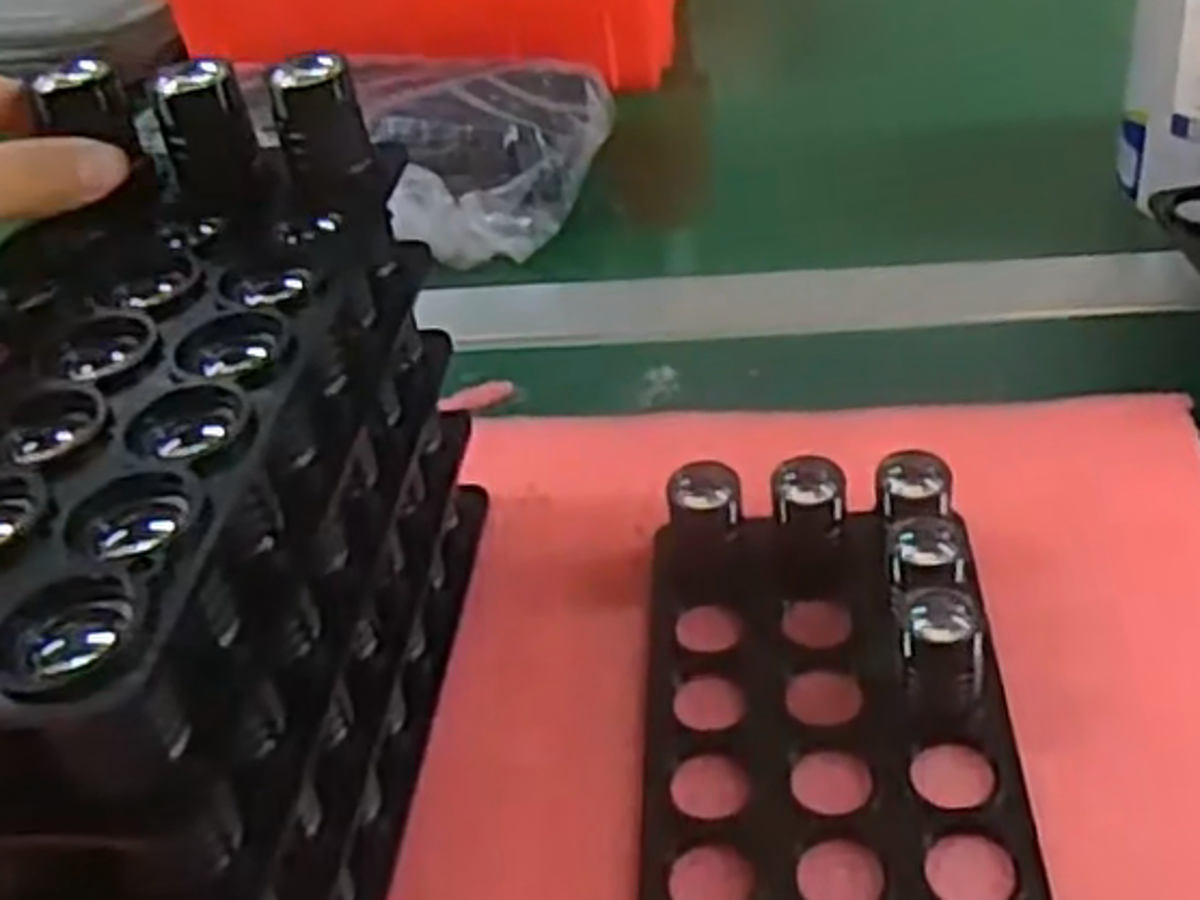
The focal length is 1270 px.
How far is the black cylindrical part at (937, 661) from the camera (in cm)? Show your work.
Endpoints: (942, 587), (942, 717)
Physical size ~ 3.6 cm
Size in the image = 717 - 587 = 130 px
Depth = focal length * physical size / size in the image = 1270 * 3.6 / 130 = 35.2 cm
